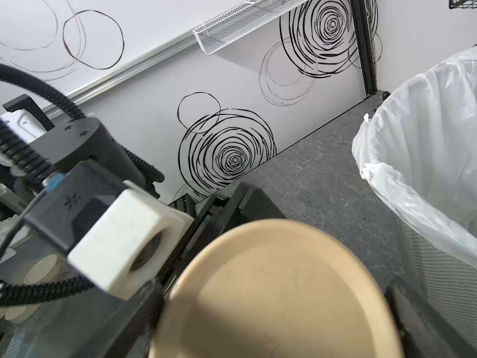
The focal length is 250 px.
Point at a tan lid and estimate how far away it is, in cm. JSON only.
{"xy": [278, 304], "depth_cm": 8.6}
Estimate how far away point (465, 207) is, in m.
0.337
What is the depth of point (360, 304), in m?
0.082
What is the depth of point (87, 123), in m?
0.175
